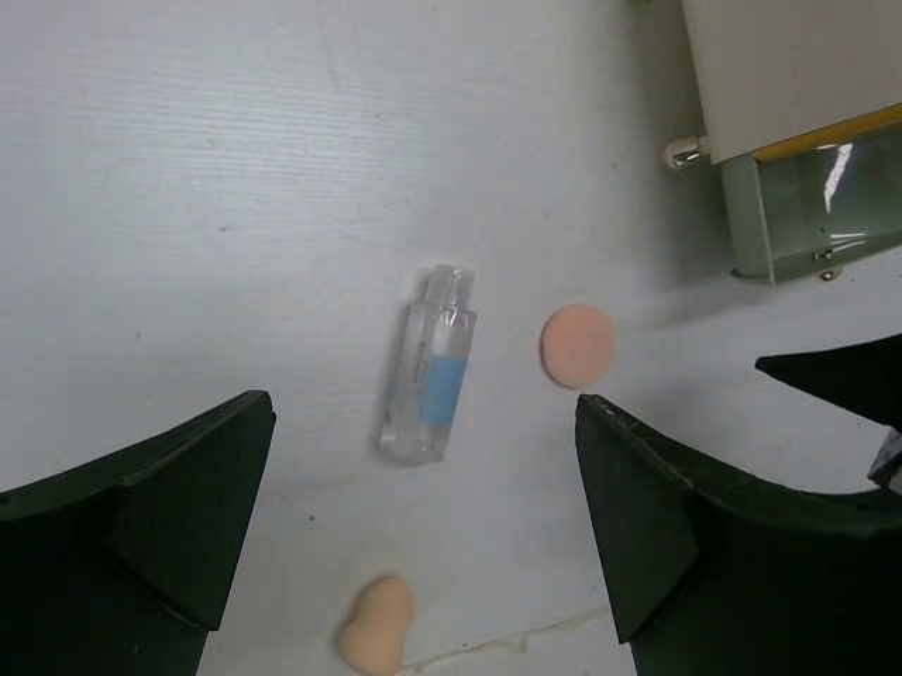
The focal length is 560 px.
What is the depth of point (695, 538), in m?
0.078
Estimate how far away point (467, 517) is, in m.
0.379
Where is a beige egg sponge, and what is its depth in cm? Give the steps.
Pixel: (371, 640)
Edges: (351, 618), (406, 631)
Size in pixels = sqrt((406 - 351)**2 + (631 - 618)**2) = 57 px
Actual size ~ 3.5 cm
Depth = focal length * actual size / size in pixels = 560 * 3.5 / 57 = 34.4 cm
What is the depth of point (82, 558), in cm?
7.4
